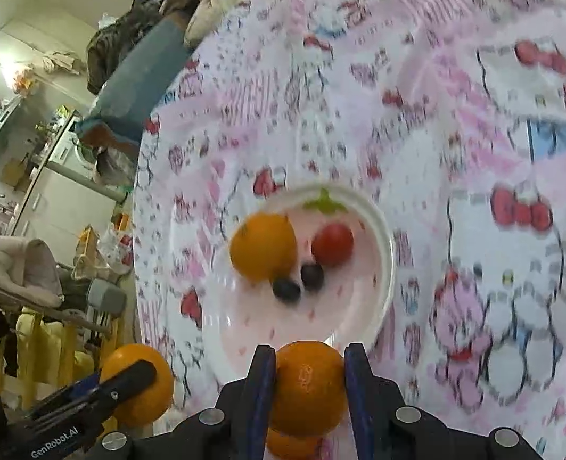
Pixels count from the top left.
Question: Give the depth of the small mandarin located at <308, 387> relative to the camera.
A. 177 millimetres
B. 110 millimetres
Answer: B

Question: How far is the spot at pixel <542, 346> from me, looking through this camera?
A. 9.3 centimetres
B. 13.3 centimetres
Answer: B

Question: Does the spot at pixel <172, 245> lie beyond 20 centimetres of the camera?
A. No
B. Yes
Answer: B

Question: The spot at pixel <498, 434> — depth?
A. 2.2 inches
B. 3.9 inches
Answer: A

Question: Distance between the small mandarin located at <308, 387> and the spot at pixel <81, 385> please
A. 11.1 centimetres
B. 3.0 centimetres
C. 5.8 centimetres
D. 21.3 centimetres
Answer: D

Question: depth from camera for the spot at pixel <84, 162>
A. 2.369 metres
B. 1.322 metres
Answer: A

